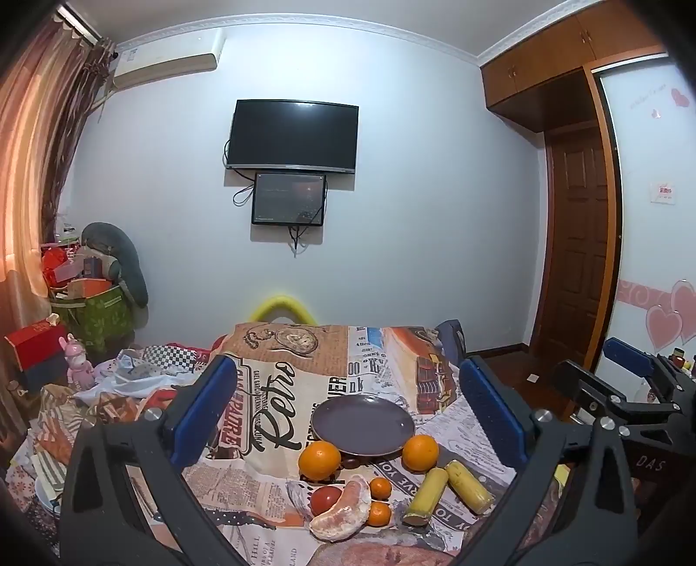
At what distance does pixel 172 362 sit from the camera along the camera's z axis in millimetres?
785

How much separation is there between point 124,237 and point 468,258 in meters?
2.228

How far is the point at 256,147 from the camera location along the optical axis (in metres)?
1.269

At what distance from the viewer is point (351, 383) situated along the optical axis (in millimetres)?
612

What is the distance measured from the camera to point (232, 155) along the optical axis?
4.092 ft

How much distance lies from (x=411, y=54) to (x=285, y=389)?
7.023 ft

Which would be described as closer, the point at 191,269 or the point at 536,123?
the point at 191,269

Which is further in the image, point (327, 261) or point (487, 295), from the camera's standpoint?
point (487, 295)

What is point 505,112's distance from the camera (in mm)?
1549

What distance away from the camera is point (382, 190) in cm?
153.6

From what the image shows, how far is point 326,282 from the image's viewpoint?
1.561m

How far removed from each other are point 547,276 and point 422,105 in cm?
167.7

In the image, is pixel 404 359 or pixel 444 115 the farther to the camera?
pixel 444 115

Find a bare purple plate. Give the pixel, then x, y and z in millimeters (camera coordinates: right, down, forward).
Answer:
[363,424], at (29, 275, 460)

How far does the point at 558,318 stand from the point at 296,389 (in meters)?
2.148

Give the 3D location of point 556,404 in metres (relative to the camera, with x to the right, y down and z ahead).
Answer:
(1.376, 0.817, 1.229)

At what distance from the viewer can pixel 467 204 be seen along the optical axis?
66.10 inches

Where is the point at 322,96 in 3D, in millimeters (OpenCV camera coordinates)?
(-159, -1125, 1349)

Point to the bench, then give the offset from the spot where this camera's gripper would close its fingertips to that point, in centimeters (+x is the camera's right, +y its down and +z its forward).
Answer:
(279, 383), offset (-15.4, 19.3, 42.0)
